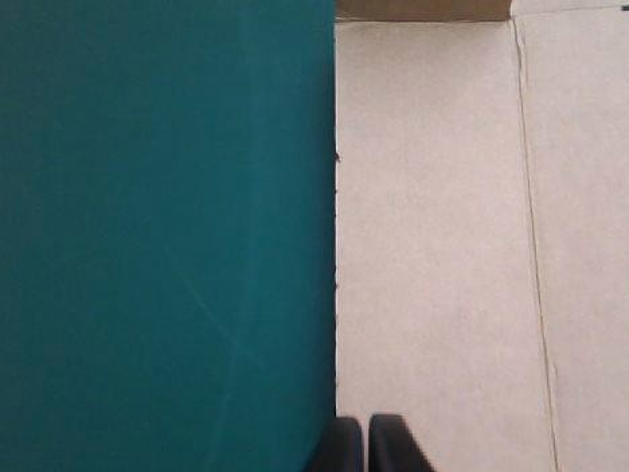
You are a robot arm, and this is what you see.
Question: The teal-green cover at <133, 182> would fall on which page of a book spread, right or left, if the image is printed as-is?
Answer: left

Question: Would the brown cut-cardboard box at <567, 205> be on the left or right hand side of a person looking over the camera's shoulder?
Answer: right

